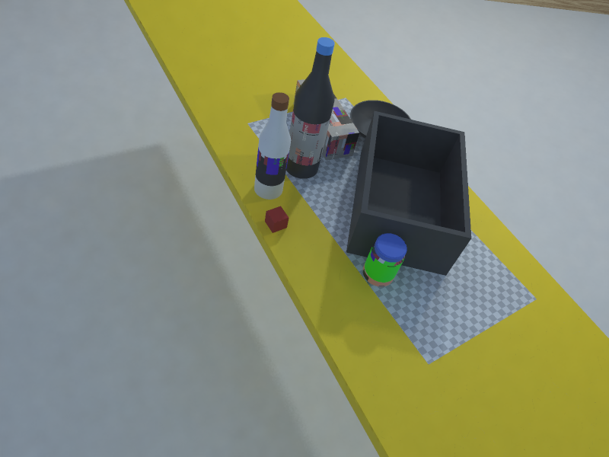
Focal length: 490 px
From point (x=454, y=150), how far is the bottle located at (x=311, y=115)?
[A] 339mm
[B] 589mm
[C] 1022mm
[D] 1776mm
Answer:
[A]
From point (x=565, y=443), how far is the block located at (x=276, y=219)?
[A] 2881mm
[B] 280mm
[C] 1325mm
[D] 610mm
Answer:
[D]
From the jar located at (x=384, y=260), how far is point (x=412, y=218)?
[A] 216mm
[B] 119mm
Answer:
[A]
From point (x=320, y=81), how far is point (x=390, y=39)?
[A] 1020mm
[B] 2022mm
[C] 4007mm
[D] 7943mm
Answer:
[B]
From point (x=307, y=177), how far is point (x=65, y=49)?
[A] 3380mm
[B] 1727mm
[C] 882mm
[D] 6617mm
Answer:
[B]
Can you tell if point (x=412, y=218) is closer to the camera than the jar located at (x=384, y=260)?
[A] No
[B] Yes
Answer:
[A]
